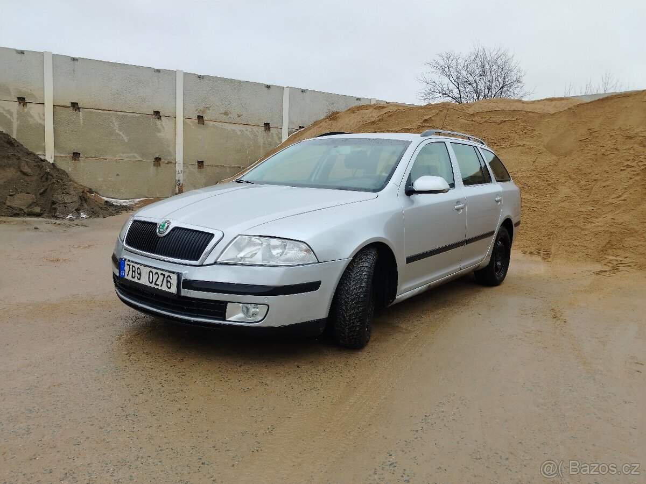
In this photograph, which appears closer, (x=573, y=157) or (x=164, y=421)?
(x=164, y=421)

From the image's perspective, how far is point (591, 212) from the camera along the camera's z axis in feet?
29.7

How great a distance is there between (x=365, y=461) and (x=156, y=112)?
47.9 ft

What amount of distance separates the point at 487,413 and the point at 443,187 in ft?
6.06

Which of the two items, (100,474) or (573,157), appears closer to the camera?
(100,474)

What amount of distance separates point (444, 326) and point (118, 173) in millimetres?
12685

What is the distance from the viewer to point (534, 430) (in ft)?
8.72

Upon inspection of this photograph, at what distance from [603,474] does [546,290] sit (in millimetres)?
3898

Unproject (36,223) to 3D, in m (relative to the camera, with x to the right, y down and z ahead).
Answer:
(-5.43, -0.34, 9.86)

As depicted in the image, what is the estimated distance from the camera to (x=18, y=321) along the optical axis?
3998mm

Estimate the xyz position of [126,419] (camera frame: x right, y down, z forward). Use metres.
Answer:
(-0.98, 0.88, 2.58)

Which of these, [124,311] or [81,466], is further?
[124,311]

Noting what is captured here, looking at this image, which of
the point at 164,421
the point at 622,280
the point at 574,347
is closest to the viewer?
the point at 164,421

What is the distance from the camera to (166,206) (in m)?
3.69

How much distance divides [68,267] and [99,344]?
2.99m

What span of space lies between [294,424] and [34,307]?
9.58 feet

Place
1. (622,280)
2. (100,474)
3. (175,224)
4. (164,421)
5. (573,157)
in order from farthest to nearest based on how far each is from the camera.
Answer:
1. (573,157)
2. (622,280)
3. (175,224)
4. (164,421)
5. (100,474)

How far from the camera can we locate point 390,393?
303cm

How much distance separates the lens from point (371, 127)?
46.9ft

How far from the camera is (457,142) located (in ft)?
17.4

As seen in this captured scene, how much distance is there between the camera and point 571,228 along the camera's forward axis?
8773 mm

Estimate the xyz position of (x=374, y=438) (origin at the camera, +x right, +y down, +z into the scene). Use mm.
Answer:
(253, 957, 2537)

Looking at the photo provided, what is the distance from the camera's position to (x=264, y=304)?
3.08m
